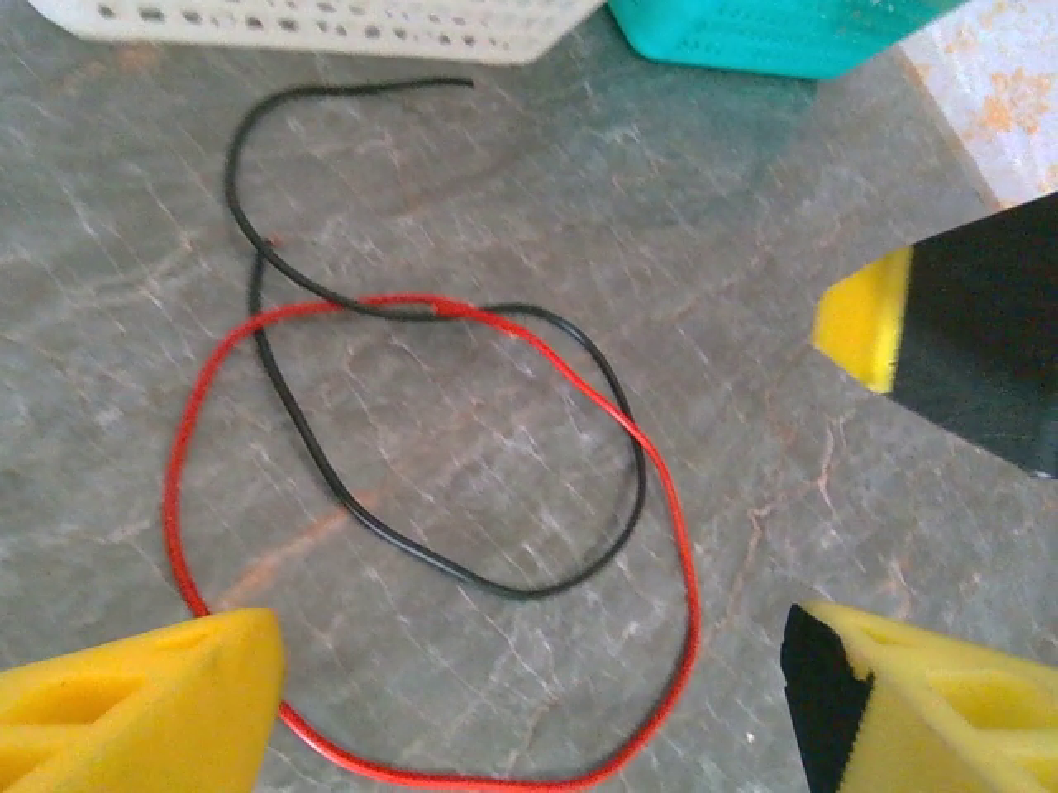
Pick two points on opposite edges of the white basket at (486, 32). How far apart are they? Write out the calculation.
Real size ≈ 18.0 cm
Opposite edges: (71, 32), (566, 32)
Size in the image = 566 - 71 = 495 px
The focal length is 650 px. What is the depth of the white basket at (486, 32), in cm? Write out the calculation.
Distance = focal length · real size / size in the image = 650 · 18.0 / 495 = 23.6 cm
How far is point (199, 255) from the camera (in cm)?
19.8
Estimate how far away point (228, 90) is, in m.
0.23
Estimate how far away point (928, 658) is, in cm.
7.2
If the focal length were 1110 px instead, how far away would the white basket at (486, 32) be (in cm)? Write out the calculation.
Distance = focal length · real size / size in the image = 1110 · 18.0 / 495 = 40.4 cm
